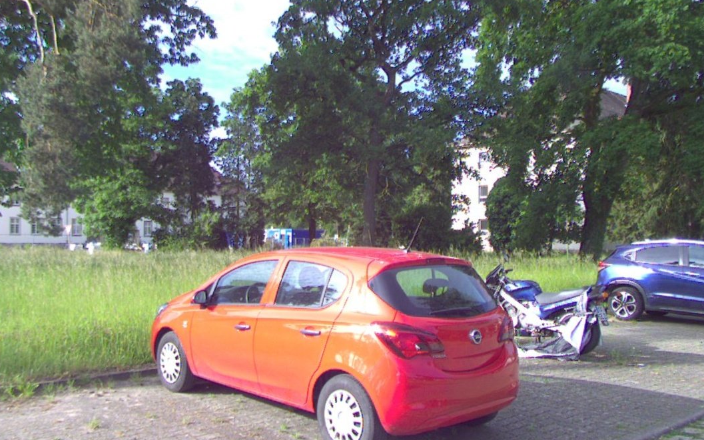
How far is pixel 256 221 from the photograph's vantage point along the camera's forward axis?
51.1 meters

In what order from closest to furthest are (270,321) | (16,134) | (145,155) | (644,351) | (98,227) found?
1. (270,321)
2. (644,351)
3. (16,134)
4. (98,227)
5. (145,155)

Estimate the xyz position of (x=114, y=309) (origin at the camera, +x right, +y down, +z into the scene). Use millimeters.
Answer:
(-3054, 1113, 8192)

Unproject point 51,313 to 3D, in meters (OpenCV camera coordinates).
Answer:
(-3.65, 1.10, 7.67)

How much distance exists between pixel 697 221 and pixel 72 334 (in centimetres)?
5003

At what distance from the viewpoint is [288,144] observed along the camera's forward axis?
3009 centimetres

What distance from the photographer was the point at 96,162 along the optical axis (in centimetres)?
3061

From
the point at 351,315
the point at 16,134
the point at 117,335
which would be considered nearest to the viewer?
the point at 351,315

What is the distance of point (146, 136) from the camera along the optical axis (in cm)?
5039

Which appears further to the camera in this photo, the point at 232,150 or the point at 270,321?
the point at 232,150

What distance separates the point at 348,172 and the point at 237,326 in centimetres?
3208

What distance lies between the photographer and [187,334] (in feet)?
20.6

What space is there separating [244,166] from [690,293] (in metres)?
41.4

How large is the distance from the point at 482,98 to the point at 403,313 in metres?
24.7

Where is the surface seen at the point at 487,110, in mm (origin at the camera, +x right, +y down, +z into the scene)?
(5335, -4205, 27414)

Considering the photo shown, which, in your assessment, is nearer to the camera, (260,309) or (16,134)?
(260,309)

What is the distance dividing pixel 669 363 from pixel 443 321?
17.1 feet

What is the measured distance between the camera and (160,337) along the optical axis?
6.78 m

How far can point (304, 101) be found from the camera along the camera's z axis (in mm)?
29918

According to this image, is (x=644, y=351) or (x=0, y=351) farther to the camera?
(x=644, y=351)

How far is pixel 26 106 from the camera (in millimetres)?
19725

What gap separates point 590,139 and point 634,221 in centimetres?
2187

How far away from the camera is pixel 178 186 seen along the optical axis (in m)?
50.8
